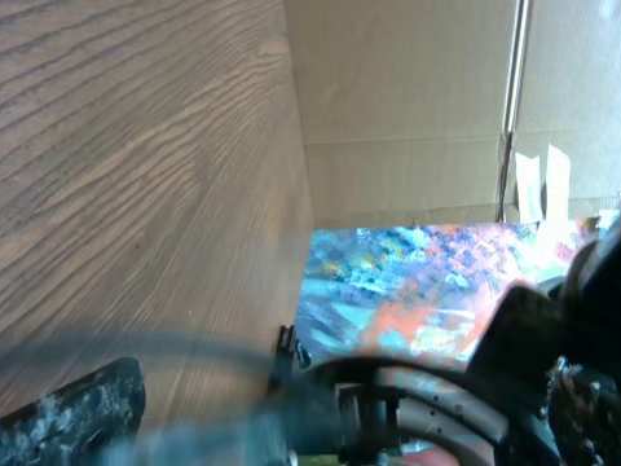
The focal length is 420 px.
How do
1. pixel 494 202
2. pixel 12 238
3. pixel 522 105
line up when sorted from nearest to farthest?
pixel 12 238
pixel 522 105
pixel 494 202

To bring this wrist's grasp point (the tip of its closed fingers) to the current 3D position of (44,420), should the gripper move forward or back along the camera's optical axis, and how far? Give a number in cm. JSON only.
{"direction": "back", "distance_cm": 2.5}

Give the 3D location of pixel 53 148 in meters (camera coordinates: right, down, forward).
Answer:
(-0.122, -0.040, 0.212)

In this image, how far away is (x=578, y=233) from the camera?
3.070ft

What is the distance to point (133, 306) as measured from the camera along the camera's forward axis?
27.1cm

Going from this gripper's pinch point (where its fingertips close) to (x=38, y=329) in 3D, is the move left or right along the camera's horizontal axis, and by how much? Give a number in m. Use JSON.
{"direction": "left", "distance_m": 0.129}

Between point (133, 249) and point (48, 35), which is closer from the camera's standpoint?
point (48, 35)

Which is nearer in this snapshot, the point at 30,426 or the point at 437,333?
the point at 30,426

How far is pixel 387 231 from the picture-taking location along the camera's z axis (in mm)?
1003

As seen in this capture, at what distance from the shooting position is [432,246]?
1012 millimetres

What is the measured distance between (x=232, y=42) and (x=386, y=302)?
31.60 inches

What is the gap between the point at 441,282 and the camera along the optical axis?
1.061 metres

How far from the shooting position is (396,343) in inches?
46.20

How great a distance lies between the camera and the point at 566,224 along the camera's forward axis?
0.922 meters

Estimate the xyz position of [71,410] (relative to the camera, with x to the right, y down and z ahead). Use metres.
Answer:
(-0.040, 0.030, 0.075)

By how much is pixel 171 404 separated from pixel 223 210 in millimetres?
186

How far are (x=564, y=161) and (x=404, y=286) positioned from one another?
0.479 metres

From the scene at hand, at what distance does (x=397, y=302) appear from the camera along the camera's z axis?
43.52 inches

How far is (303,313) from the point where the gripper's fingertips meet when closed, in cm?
107.0

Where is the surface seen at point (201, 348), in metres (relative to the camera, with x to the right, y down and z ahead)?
(-0.090, 0.097, 0.361)

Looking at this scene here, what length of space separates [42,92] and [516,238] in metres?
0.997

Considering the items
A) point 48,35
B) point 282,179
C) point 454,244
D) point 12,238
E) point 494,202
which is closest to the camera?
point 12,238

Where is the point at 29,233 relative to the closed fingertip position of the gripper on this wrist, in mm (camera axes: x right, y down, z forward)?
(-131, -34, 101)

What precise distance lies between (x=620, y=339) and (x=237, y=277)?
366 millimetres

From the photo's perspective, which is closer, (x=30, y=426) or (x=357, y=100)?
(x=30, y=426)

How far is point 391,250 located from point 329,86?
0.421 meters

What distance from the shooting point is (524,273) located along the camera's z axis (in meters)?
1.021
